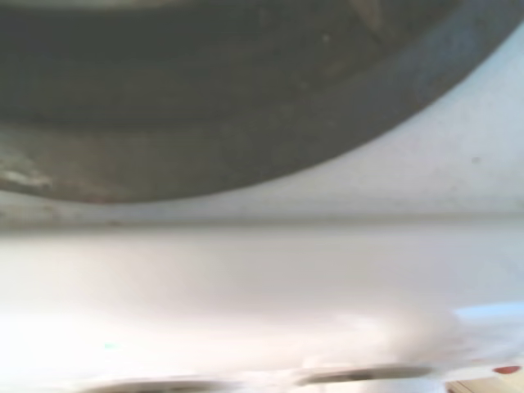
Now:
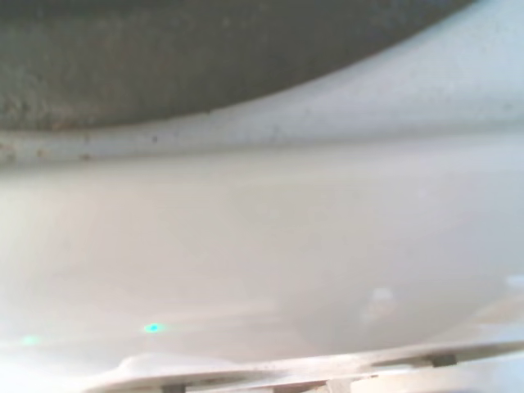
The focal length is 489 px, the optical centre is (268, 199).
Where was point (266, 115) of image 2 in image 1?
[238, 200]
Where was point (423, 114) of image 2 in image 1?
[343, 206]
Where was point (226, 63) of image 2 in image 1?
[215, 168]
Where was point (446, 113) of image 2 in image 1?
[358, 206]
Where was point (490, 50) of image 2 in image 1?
[389, 167]
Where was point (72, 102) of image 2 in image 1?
[108, 186]
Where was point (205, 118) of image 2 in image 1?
[196, 199]
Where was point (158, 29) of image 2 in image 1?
[172, 144]
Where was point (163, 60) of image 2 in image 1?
[173, 164]
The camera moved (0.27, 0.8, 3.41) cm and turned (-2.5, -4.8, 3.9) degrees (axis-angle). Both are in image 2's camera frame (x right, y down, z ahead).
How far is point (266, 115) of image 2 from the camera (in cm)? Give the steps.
In image 1: (238, 200)
Lens distortion: small
With the camera's turn undone = (238, 200) rotated by (2.5, 4.8, -3.9) degrees = (278, 179)
Disparity in y = 179 - 115 = 64 px
Pixels from centre = 179 - 199 = -20 px
Depth = (focal length * move down - pixels from centre * move ahead) / disparity = (489 * 0.8 - (-20) * 3.41) / 64 = (391.2 - (-68.2)) / 64 = 459.4 / 64 = 7.2 cm
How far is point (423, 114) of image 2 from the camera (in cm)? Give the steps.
In image 1: (343, 206)
Lens distortion: small
With the camera's turn undone = (343, 206) rotated by (2.5, 4.8, -3.9) degrees = (385, 178)
Disparity in y = 178 - 114 = 64 px
Pixels from centre = 178 - 199 = -21 px
Depth = (focal length * move down - pixels from centre * move ahead) / disparity = (489 * 0.8 - (-21) * 3.41) / 64 = (391.2 - (-71.61)) / 64 = 462.81 / 64 = 7.2 cm
